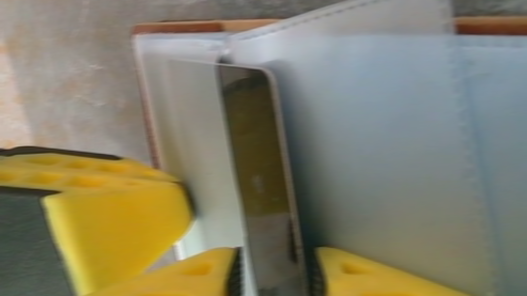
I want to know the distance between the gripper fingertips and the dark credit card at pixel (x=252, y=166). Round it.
About 2cm from the dark credit card at pixel (x=252, y=166).

